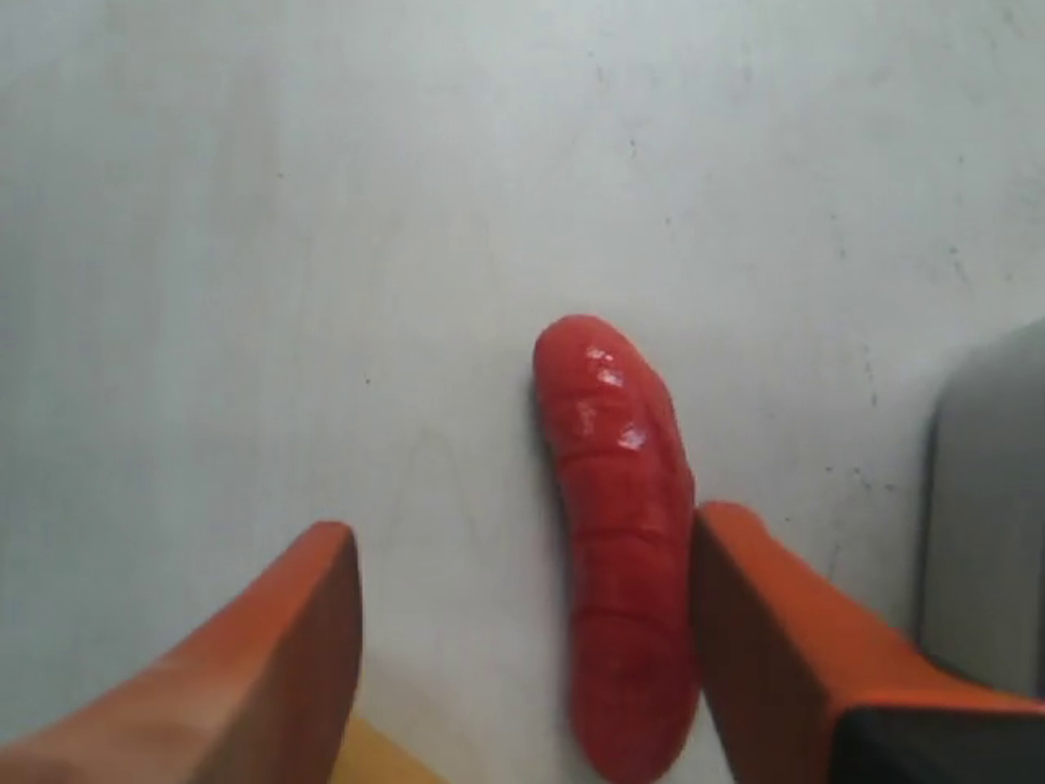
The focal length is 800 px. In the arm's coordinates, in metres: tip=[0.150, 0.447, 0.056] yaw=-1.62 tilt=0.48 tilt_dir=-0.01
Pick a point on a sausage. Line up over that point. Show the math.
Sausage: at (621, 539)
Going straight down, the gripper lands at: (526, 536)
Offset right in the picture ≈ 0.020 m
Offset up in the picture ≈ 0.002 m
Picture right, in the arm's axes = (cos(yaw), sin(yaw)) = (cos(-1.62), sin(-1.62)) = (-0.049, -0.999)
Picture up, in the arm's axes = (-sin(yaw), cos(yaw)) = (0.999, -0.049)
Move = offset right · picture right + offset up · picture up = 0.020 · (-0.049, -0.999) + 0.002 · (0.999, -0.049) = (0.001, -0.020) m
Target = tip + move = (0.150, 0.447) + (0.001, -0.020) = (0.151, 0.427) m
Length of the move = √(0.001² + (-0.020)²) = 0.02002 m
Lined up before moving (within 0.02 m)? 0.02002 ≥ 0.02, so no
